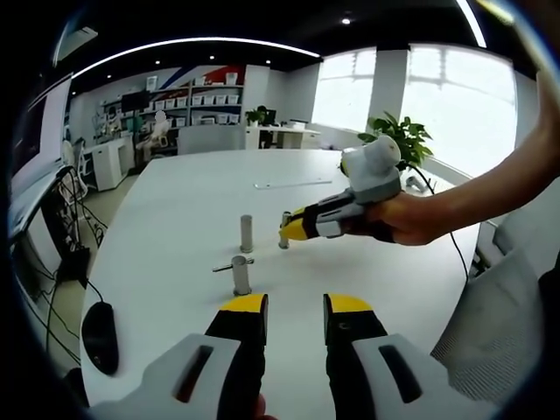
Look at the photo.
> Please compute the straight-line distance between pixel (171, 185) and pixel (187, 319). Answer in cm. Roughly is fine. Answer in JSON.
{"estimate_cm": 49}
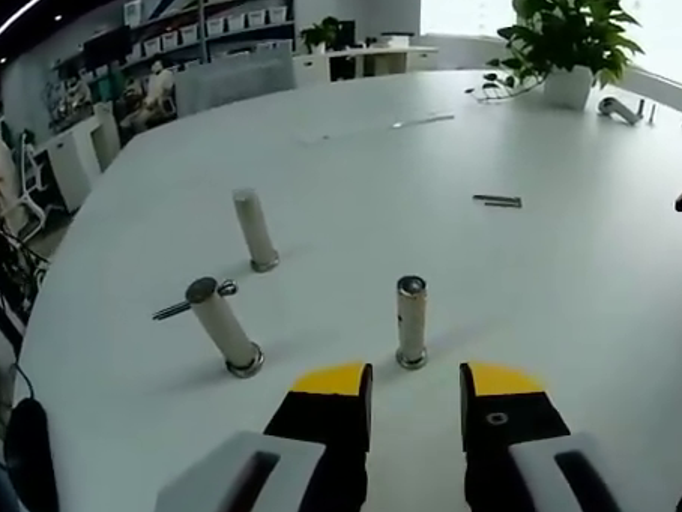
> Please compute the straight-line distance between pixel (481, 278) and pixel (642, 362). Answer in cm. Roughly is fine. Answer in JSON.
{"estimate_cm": 14}
